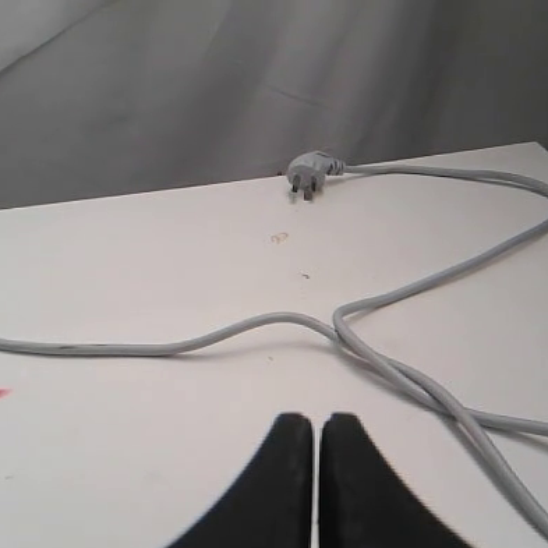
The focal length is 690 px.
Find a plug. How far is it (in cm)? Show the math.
Pixel: (310, 168)
Opposite edges: (291, 189), (329, 156)
Size in the image = sqrt((329 - 291)^2 + (189 - 156)^2) = 50 px
Actual size: about 4.7 cm
Depth = focal length * actual size / size in the image = 690 * 4.7 / 50 = 64.9 cm
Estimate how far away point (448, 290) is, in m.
0.484
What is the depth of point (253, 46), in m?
0.895
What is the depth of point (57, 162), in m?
0.900
